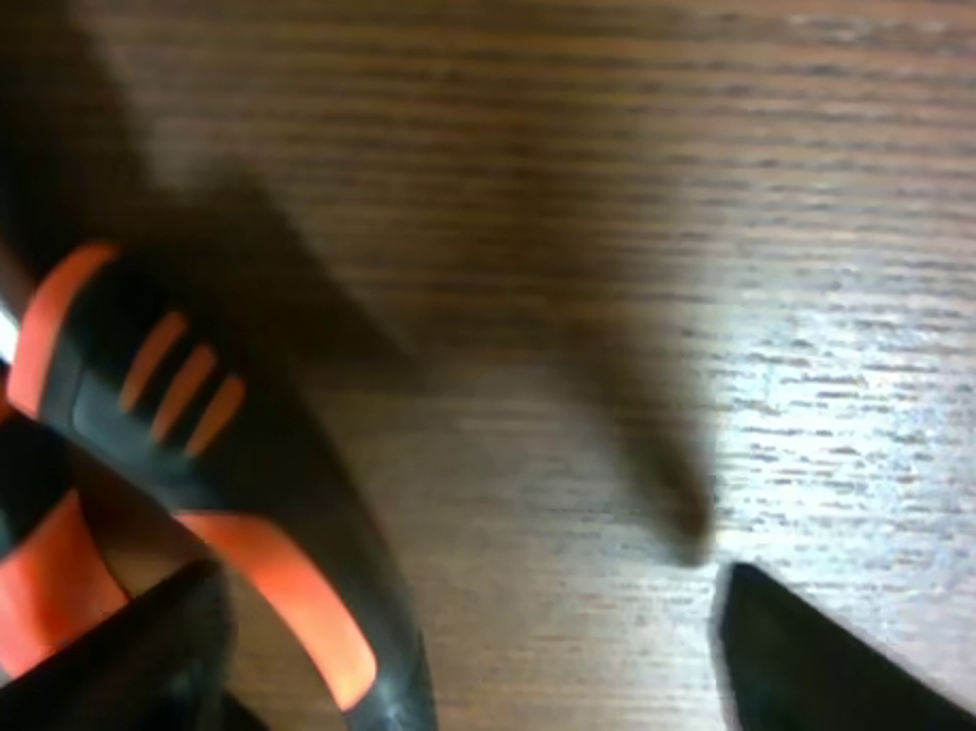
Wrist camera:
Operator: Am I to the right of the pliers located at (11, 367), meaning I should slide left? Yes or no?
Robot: Yes
